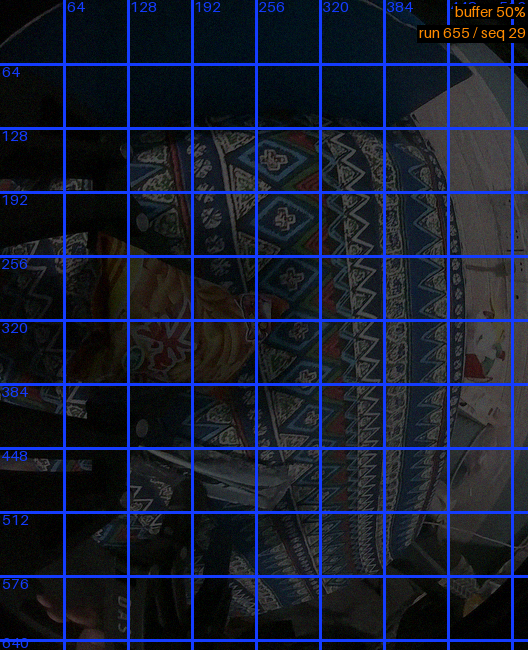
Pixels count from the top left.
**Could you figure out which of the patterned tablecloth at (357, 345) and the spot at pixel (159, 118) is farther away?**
the patterned tablecloth at (357, 345)

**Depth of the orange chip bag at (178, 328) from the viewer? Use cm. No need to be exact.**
8 centimeters

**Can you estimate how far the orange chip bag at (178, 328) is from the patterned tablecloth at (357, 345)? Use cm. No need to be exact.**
14 centimeters

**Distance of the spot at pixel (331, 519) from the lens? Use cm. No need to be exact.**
21 centimeters

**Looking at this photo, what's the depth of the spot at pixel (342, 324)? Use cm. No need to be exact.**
17 centimeters

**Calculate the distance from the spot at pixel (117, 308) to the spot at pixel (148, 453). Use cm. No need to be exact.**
12 centimeters

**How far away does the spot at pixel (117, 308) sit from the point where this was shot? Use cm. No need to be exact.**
7 centimeters

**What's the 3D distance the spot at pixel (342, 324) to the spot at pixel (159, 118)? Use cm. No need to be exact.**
18 centimeters

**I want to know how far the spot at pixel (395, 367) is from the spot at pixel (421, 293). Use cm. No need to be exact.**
7 centimeters

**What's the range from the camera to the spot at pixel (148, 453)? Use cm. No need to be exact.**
14 centimeters

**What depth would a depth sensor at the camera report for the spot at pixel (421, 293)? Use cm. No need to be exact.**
18 centimeters

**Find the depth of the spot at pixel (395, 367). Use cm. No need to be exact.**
19 centimeters

